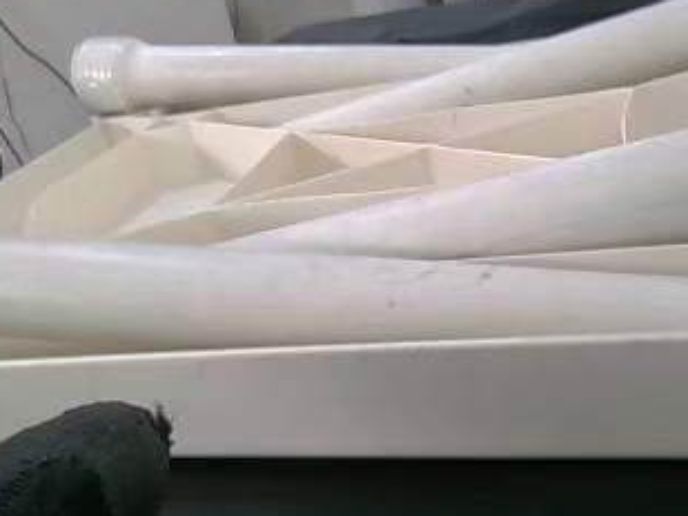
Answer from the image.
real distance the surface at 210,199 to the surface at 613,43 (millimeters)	210
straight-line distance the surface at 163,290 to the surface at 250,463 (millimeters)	55
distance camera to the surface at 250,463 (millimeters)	249
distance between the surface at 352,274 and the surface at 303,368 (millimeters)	30
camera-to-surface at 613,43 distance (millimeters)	428
